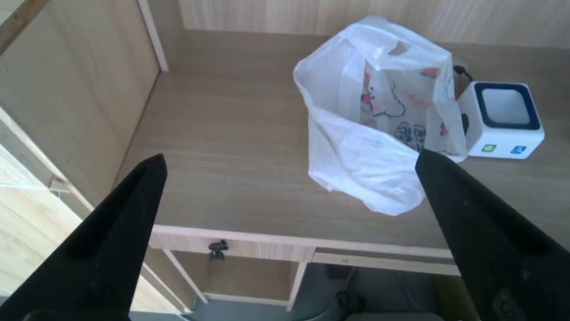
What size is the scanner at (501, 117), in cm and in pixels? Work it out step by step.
Physical size ≈ 11.9 cm
Edge pixels: (499, 157), (503, 82)
Size in the image = √((503 - 499)² + (157 - 82)²) = 75 px
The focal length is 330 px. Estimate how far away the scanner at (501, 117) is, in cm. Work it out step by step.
Distance = focal length × physical size / size in the image = 330 × 11.9 / 75 = 52.4 cm
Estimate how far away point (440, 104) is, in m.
0.51
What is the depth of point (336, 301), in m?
1.04
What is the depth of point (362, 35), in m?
0.52
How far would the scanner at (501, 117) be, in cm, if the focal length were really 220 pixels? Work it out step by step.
Distance = focal length × physical size / size in the image = 220 × 11.9 / 75 = 34.9 cm
